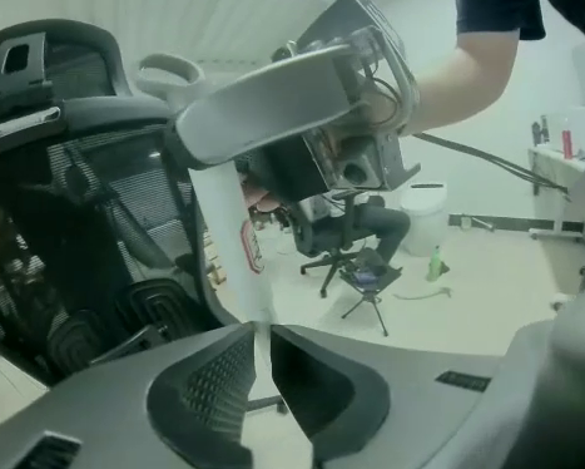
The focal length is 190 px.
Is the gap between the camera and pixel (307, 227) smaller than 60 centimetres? no
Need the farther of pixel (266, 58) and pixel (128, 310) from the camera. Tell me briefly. Pixel (266, 58) is further.
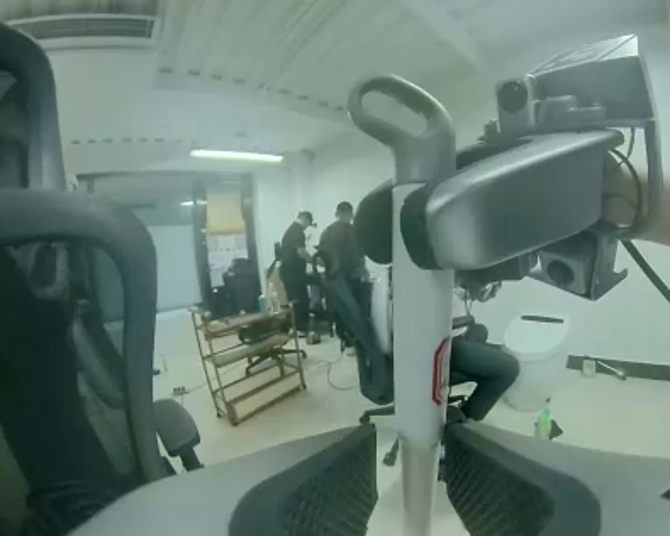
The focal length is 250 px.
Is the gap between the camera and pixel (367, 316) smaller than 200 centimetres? yes
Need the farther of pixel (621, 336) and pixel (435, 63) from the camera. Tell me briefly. Pixel (435, 63) is further.
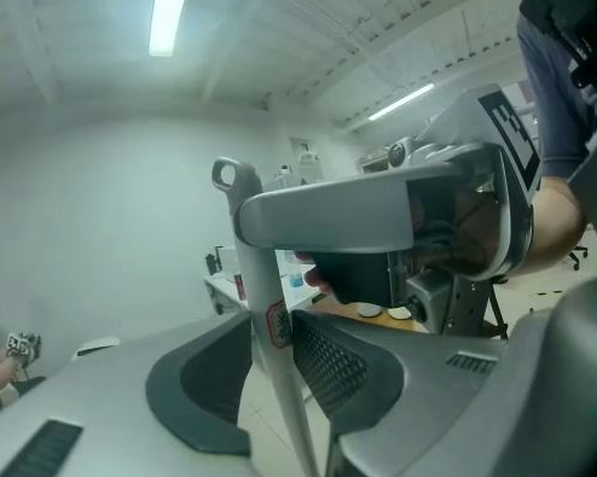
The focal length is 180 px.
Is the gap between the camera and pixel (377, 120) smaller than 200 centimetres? no
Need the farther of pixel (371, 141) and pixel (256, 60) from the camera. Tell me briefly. Pixel (371, 141) is further.
